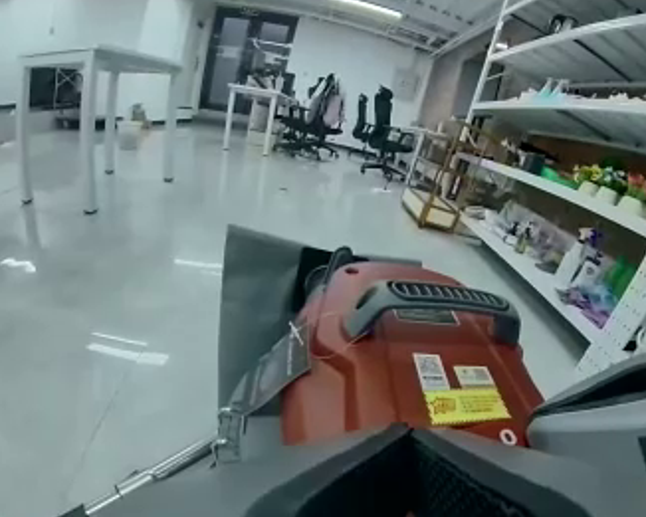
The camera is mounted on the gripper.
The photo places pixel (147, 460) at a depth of 0.47 metres.
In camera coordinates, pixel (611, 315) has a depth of 0.70 metres.
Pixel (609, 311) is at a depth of 0.78 metres.
